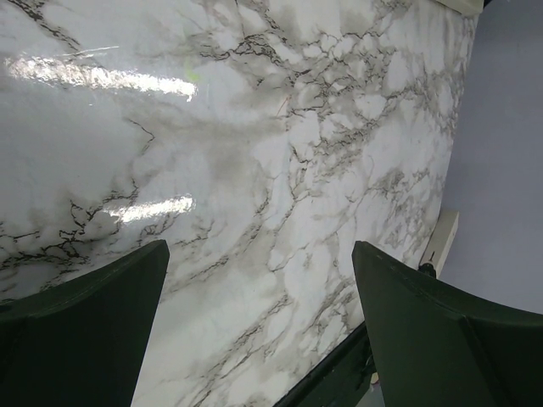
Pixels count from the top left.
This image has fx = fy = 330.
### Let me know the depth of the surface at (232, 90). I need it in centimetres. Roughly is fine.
19 cm

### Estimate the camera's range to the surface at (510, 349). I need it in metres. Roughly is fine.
0.05 m

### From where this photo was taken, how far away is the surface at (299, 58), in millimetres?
235 mm

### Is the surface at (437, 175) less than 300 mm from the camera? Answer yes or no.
no

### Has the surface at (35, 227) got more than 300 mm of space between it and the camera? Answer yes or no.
no

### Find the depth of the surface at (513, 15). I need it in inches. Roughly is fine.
25 in

